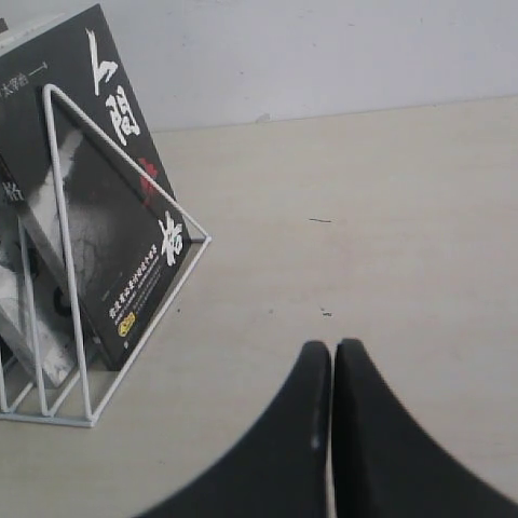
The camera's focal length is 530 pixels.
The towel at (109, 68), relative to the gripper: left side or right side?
This photo doesn't show any towel.
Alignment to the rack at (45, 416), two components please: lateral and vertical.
Left: 18.3 cm, then down: 15.5 cm.
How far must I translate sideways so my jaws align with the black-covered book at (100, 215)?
Left: 15.5 cm.
